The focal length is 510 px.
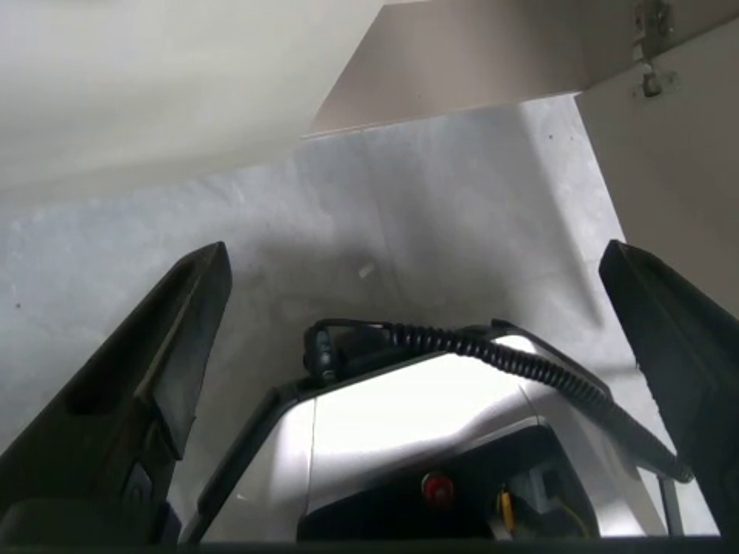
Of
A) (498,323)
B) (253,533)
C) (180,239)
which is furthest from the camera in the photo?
(180,239)

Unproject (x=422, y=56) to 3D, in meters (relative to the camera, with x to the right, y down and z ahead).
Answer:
(0.061, -0.251, 0.567)

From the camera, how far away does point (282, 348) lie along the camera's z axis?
0.650 meters

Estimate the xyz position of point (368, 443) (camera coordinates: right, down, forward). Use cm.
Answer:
(0.0, 14.9, 44.0)

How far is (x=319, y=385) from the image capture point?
1.460ft

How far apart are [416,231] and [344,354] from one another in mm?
279

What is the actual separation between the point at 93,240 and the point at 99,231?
13 millimetres

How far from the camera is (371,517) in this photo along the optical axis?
0.445 metres

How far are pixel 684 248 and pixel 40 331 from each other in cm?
76.3

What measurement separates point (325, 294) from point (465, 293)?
206 mm

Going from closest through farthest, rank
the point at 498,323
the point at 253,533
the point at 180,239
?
the point at 253,533, the point at 498,323, the point at 180,239

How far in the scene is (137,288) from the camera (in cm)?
59.4

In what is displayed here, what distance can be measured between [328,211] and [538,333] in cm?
36.9

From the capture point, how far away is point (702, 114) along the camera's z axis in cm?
50.4

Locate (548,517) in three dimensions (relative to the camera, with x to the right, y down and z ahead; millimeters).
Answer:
(190, 255, 515)

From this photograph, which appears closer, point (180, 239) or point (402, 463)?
point (402, 463)

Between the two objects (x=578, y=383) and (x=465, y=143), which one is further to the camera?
(x=465, y=143)

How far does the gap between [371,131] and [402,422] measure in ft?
1.313

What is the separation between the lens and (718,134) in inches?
19.58

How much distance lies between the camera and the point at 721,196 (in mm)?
524

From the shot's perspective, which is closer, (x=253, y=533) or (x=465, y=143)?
(x=253, y=533)

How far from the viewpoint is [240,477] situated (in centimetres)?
41.6

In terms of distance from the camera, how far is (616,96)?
1.934ft
